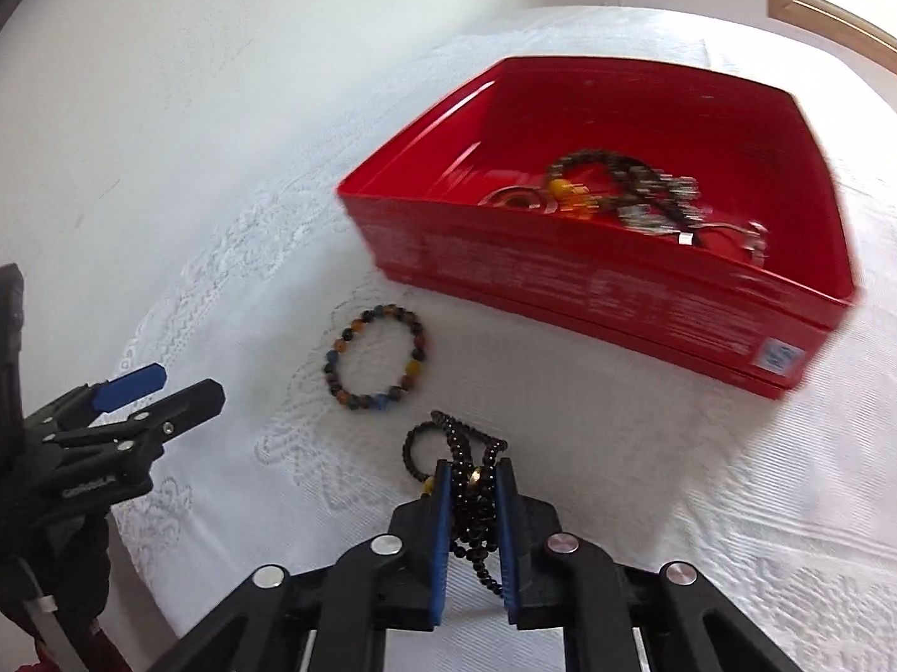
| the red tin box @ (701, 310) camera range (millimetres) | 119 |
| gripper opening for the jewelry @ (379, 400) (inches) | 2.3 |
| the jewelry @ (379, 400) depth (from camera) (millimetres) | 184 |
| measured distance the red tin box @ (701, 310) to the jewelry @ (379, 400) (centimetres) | 14.7 |
